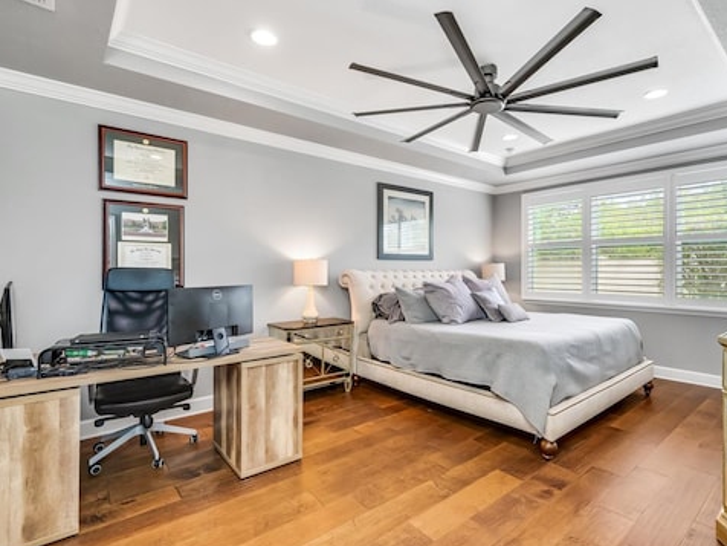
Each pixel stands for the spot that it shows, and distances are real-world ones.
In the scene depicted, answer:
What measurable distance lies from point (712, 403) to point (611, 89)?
113 inches

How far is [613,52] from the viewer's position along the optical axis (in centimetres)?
253

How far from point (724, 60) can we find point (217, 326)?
148 inches

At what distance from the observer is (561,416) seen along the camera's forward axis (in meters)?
2.44

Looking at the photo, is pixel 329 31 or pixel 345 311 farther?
pixel 345 311

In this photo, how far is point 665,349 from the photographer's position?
159 inches

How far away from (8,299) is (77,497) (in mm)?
1040

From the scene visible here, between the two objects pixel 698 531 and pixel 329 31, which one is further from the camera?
pixel 329 31

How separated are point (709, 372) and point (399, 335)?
3.22 m

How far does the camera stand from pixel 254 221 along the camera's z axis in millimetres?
3780

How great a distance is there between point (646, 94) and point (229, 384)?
12.6 ft

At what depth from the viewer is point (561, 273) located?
5067 millimetres

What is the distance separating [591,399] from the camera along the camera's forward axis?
271cm

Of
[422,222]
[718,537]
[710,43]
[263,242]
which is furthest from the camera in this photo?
[422,222]

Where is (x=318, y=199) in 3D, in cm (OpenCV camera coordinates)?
(-44, -75, 417)

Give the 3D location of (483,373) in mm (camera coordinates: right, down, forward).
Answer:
(886, 737, 2824)

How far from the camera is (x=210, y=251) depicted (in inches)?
140

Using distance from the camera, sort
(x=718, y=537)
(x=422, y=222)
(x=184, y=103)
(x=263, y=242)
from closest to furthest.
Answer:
(x=718, y=537) < (x=184, y=103) < (x=263, y=242) < (x=422, y=222)

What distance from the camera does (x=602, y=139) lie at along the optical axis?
157 inches

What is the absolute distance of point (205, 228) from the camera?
352cm

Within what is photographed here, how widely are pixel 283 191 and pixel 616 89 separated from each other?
118 inches

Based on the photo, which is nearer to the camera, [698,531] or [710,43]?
[698,531]

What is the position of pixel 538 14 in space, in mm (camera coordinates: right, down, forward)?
(1010, -1480, 2205)
